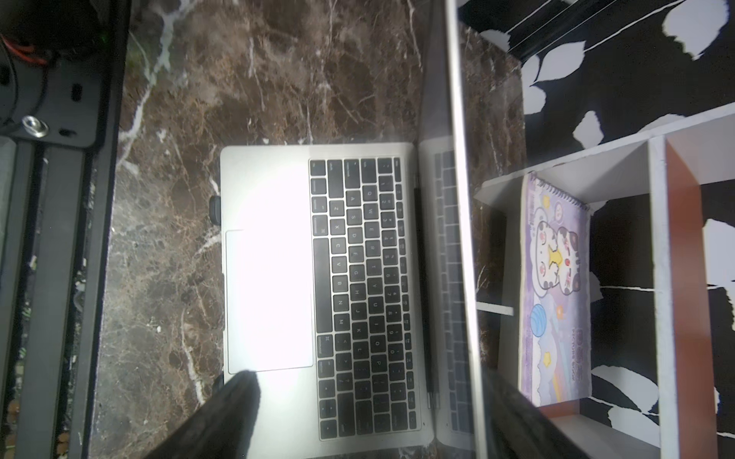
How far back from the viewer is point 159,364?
0.803 feet

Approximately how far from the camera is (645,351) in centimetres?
44.2

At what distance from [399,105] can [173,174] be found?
1.075 ft

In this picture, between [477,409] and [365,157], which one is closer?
[477,409]

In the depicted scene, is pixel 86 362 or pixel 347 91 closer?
pixel 86 362

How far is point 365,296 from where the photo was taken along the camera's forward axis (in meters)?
0.279

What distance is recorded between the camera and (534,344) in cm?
32.8

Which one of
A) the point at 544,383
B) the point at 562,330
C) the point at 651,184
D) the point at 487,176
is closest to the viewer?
the point at 651,184

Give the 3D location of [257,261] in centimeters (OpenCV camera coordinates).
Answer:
(-11.3, 2.5, 27.3)

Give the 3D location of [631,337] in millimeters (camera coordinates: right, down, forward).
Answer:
(476, 167, 456)

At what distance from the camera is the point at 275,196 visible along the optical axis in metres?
0.279

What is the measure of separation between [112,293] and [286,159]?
197 millimetres

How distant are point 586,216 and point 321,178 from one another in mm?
437

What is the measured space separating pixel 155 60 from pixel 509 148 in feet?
2.010

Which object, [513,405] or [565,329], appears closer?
[513,405]

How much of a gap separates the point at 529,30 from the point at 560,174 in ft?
1.484

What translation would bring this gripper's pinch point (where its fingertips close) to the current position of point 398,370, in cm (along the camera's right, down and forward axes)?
(3.7, 8.4, 18.2)

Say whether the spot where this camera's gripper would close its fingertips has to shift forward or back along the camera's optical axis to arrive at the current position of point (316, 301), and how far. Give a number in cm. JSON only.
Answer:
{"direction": "forward", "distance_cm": 18.0}

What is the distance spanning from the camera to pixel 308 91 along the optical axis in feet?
1.125

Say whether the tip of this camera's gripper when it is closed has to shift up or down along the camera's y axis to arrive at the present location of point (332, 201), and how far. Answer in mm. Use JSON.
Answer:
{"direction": "up", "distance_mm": 85}

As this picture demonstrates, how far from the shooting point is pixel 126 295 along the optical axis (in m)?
0.237

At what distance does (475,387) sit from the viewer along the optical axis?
81mm

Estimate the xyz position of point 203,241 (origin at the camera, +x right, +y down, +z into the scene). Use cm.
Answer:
(-16.9, 0.6, 27.0)

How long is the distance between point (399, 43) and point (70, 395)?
0.566 meters

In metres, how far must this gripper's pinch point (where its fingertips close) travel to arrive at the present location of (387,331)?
0.191

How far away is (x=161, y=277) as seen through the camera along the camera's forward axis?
0.251m

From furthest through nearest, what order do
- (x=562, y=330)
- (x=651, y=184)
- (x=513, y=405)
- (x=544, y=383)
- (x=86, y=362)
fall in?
(x=562, y=330)
(x=544, y=383)
(x=651, y=184)
(x=86, y=362)
(x=513, y=405)
